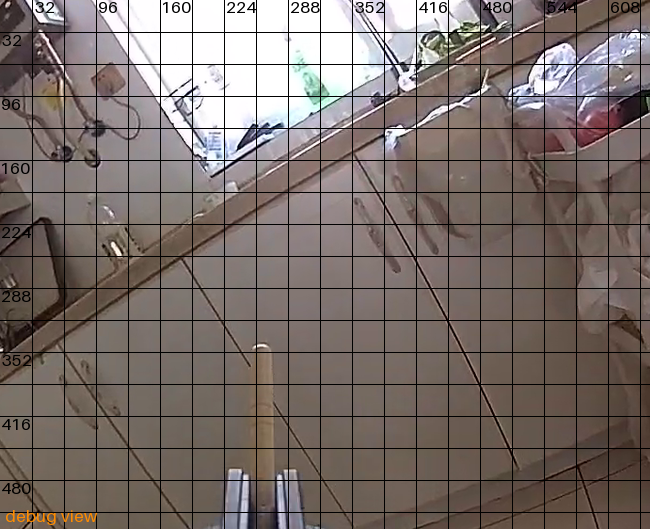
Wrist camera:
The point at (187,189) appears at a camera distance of 1.6 m.
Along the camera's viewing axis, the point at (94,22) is 1.5 m out.
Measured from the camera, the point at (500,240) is 0.9 m away.
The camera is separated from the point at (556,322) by 1.0 m.
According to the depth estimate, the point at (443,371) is 1.0 m from the camera.
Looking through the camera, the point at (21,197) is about 1.7 m away.
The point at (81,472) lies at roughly 1.2 m from the camera.
